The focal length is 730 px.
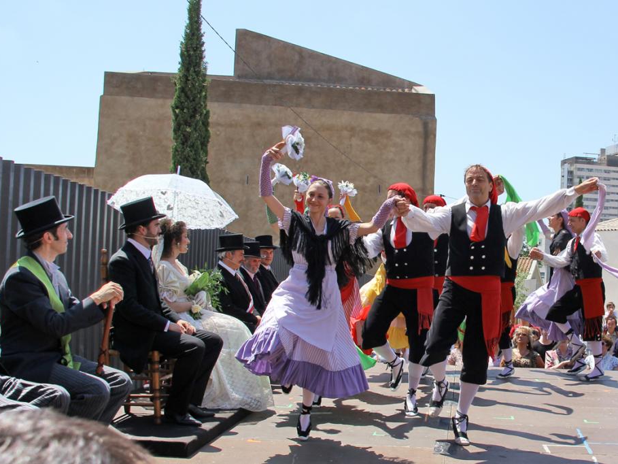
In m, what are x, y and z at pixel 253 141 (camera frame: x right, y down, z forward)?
(-2.11, -3.47, 27.85)

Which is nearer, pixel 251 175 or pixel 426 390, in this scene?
pixel 426 390

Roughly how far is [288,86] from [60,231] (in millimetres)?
23718

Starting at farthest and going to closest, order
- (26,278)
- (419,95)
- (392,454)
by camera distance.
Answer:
(419,95) → (392,454) → (26,278)

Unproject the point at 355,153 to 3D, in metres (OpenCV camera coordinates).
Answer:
(1.78, -3.02, 27.90)

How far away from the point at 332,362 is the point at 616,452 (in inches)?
89.1

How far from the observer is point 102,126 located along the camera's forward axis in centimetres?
2761

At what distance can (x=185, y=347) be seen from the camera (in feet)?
18.2

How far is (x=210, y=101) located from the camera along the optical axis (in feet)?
90.7

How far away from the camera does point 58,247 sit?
4.46m

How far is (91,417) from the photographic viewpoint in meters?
4.28

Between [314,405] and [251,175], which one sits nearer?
[314,405]

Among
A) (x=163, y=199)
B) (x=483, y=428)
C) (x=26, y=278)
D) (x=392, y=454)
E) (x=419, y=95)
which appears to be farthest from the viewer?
(x=419, y=95)

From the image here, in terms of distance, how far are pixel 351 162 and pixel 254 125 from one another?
395 cm

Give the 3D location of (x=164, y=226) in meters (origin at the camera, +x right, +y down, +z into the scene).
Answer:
(-1.28, -0.05, 6.45)

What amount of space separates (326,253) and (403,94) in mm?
22920

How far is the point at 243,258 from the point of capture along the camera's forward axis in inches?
314

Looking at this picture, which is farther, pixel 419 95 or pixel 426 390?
pixel 419 95

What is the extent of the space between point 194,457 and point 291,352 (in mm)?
1098

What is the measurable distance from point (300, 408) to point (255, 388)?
0.47m

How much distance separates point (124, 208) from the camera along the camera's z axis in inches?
219

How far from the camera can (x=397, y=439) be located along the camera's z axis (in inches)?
225

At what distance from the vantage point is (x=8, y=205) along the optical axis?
17.0 ft
